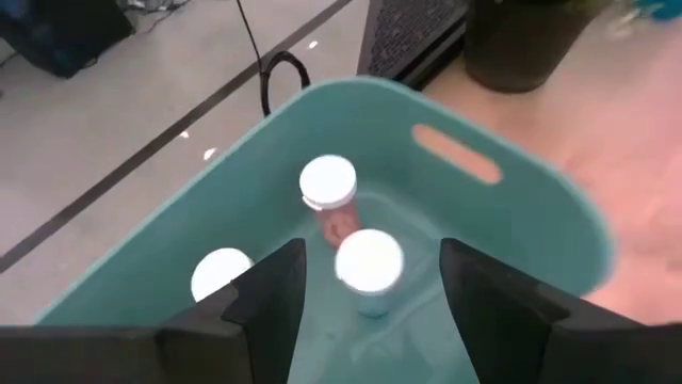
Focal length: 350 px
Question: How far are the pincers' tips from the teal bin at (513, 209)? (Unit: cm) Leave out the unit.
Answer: 8.1

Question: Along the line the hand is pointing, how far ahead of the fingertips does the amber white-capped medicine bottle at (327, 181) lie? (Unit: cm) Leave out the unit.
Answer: 5.5

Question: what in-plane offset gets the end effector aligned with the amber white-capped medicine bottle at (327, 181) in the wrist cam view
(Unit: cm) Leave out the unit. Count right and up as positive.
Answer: [-1.8, 0.7]

